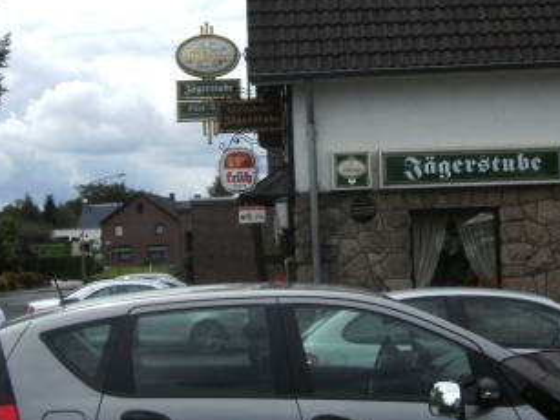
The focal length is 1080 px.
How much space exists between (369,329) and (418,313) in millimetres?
269

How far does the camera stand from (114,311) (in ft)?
17.5

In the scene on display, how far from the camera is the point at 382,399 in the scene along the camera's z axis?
17.2 feet

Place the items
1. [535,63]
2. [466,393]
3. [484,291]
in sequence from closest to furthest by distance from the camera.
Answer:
[466,393]
[484,291]
[535,63]

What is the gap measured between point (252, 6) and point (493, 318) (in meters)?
7.75

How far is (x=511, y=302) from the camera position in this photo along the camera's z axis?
29.4 ft

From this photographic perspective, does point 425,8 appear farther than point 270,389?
Yes

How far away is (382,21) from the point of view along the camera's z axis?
15074 millimetres

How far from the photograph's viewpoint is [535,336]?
8905 mm

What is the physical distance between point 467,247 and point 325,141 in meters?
2.46

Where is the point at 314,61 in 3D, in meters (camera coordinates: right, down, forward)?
(0.47, -2.00, 14.52)

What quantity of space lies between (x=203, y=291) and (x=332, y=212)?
9.19 m

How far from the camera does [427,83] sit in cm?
1476

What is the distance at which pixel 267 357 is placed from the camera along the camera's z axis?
207 inches

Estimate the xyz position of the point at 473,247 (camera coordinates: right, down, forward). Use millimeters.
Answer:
(2665, 514, 14923)

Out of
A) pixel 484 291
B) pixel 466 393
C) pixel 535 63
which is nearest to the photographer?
pixel 466 393

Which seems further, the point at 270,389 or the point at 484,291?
the point at 484,291

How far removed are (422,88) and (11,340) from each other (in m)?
10.2

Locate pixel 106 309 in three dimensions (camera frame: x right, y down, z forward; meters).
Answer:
(-0.85, 0.49, 5.36)

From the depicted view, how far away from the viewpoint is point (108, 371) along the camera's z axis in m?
5.20

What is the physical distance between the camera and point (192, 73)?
17.4m

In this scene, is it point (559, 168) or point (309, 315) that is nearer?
point (309, 315)

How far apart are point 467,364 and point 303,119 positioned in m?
9.58
